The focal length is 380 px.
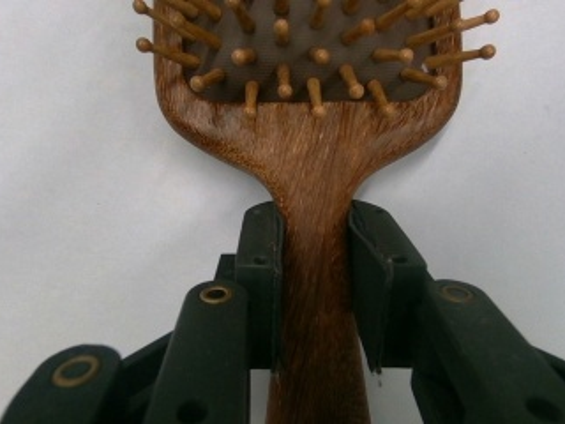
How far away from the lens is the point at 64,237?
4.35 inches

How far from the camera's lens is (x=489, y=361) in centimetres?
5.4

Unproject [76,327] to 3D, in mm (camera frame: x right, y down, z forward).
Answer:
(-59, 33, 108)

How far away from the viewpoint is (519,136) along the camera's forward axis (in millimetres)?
112

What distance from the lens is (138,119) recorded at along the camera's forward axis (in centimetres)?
11.4

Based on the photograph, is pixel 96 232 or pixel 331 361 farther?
pixel 96 232

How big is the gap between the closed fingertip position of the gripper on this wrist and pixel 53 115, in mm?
85

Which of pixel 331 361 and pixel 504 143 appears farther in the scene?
pixel 504 143

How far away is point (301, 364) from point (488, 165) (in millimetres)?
78

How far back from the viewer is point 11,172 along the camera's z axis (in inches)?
4.45

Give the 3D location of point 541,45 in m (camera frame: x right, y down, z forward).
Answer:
(0.077, -0.050, 0.115)

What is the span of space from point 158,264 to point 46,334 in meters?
0.038

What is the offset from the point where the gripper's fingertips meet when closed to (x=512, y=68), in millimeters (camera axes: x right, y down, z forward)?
(61, -50, 1)

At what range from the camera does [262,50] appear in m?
0.086

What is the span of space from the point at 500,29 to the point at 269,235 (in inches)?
3.86

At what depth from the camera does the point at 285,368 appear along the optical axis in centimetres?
8.3

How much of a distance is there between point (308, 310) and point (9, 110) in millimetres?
108

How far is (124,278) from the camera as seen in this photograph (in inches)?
4.29

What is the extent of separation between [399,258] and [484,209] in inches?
2.12

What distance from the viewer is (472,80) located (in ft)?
0.375

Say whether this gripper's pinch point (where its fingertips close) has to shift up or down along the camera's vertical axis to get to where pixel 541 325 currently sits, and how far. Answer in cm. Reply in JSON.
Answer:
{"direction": "down", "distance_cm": 2.4}

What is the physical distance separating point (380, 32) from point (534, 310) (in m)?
0.086

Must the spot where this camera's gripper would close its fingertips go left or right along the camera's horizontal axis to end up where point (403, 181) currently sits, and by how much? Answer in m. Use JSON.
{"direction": "right", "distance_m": 0.028}

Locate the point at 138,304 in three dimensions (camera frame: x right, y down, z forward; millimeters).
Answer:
(-41, 26, 108)
